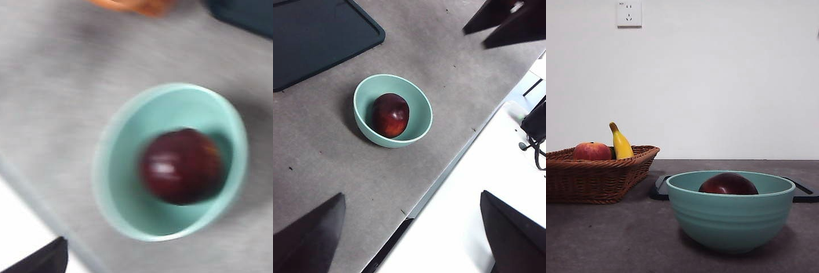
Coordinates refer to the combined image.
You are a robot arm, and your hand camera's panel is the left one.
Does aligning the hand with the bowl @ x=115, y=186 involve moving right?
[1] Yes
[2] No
2
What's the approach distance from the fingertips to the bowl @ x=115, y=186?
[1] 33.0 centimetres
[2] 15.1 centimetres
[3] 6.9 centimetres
2
